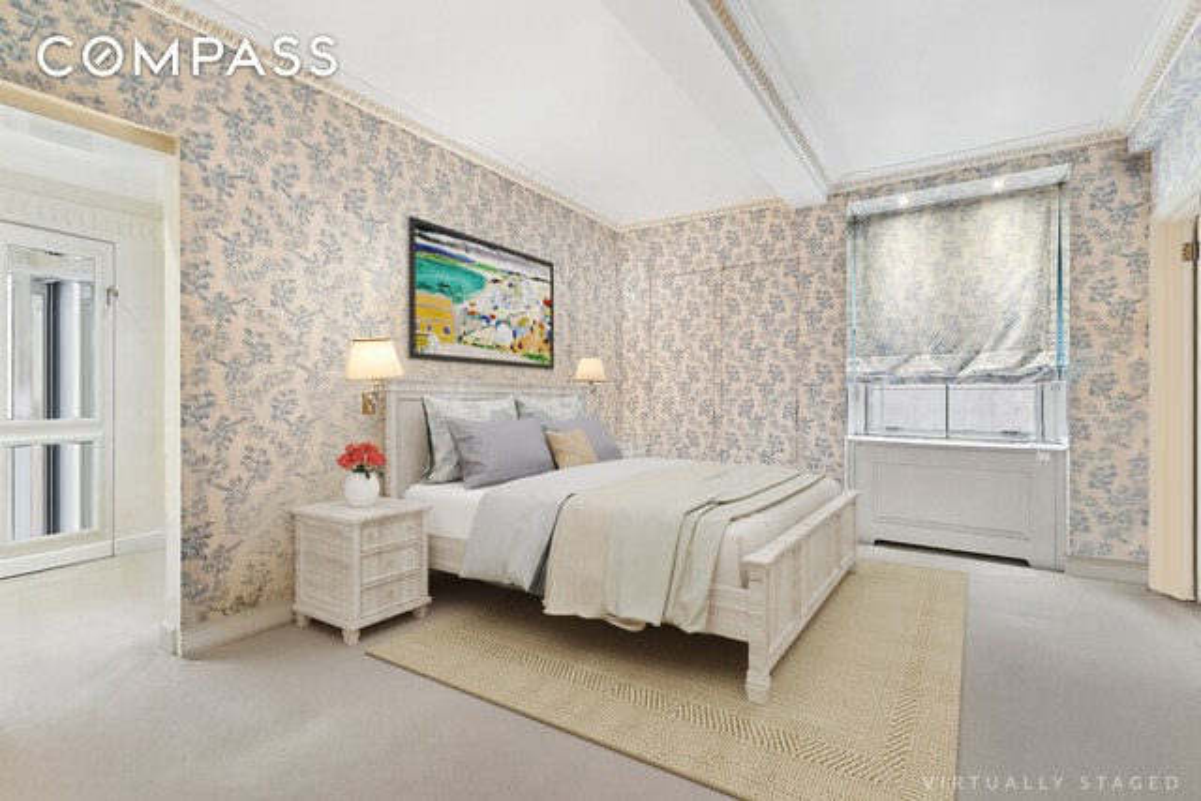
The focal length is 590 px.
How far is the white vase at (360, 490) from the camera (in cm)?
286.7
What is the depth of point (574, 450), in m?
3.688
